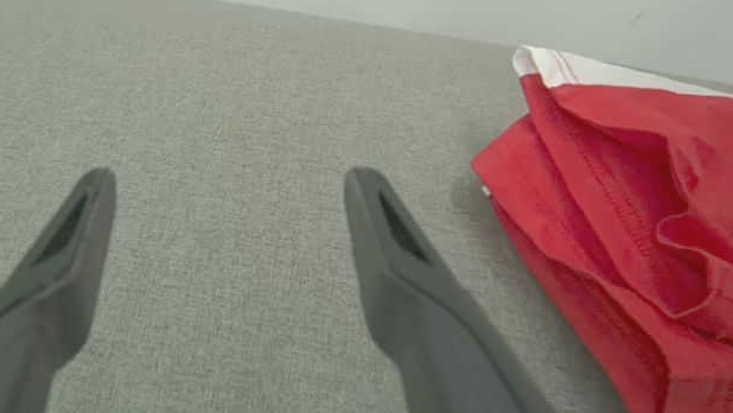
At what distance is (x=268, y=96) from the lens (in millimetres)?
316

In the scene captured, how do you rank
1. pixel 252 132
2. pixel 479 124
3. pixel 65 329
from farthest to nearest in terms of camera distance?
pixel 479 124 > pixel 252 132 > pixel 65 329

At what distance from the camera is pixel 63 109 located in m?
0.27

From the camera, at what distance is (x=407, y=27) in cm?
63.3

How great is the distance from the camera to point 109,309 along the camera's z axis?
195 mm

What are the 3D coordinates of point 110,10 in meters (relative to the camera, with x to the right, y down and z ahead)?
(-0.187, -0.147, 0.390)

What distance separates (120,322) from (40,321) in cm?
13.2

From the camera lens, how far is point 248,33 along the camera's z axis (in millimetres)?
388

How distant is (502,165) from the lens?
0.26 metres

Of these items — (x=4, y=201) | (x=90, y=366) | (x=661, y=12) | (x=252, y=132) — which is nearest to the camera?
(x=90, y=366)

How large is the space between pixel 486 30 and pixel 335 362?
20.32 inches

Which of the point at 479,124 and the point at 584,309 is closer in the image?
the point at 584,309

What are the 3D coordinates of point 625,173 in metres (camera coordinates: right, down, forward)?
(0.096, -0.013, 0.245)

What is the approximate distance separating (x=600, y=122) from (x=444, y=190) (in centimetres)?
6.9

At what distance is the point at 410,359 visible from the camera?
8.3cm

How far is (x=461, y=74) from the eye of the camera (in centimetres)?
39.6

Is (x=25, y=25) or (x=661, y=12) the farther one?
(x=661, y=12)

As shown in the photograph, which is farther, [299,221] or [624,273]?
[299,221]

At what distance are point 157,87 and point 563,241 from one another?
213mm

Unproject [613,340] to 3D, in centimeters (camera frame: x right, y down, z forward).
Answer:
(7.8, 4.3, 21.2)

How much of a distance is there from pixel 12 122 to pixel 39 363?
24.0 centimetres

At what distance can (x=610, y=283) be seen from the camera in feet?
0.70

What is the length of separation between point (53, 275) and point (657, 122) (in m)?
0.24
